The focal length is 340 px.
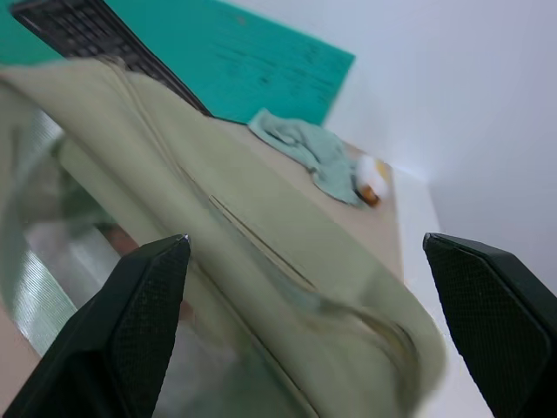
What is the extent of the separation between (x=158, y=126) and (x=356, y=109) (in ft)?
2.052

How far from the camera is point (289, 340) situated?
10.3cm

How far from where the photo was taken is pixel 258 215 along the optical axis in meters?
0.132

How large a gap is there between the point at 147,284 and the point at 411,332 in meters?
0.086

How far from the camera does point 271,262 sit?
0.118 m

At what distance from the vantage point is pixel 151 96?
0.144m

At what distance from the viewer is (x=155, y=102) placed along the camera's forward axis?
0.465 ft

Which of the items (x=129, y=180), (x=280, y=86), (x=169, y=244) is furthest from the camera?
(x=280, y=86)

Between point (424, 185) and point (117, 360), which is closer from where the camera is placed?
point (117, 360)

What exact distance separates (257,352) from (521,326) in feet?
0.228

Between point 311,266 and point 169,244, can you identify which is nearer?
point 169,244

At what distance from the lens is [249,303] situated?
0.108 m

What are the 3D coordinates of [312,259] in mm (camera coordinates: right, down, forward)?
(14, 18, 122)

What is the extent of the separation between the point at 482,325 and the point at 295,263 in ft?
0.197

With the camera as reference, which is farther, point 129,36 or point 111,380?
point 129,36

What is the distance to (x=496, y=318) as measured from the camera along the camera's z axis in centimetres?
7.1

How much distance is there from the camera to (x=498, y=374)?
71 mm

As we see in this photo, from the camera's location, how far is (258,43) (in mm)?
510

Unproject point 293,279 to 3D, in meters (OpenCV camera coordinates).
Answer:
(0.007, 0.024, 0.117)

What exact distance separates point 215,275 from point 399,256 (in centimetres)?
41.8

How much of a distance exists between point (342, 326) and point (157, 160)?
0.085 meters

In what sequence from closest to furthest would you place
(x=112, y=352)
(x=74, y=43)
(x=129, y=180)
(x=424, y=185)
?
(x=112, y=352) → (x=129, y=180) → (x=74, y=43) → (x=424, y=185)

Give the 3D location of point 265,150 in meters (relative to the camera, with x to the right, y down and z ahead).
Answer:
(-0.014, -0.092, 0.546)
